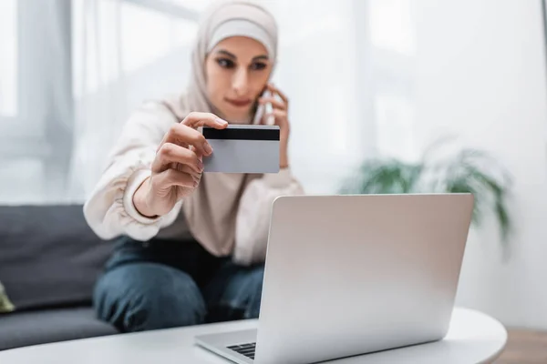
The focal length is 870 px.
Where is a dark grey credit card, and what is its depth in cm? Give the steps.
Pixel: (242, 149)
Endpoints: (203, 157), (278, 147)
Apparent size = √((278 − 203)² + (157 − 147)²) = 76 px
True size ≈ 8.9 cm
Depth = focal length × true size / apparent size = 870 × 8.9 / 76 = 101.9 cm
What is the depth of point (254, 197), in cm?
148.5
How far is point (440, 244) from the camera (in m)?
1.054
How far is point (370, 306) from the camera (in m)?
1.014
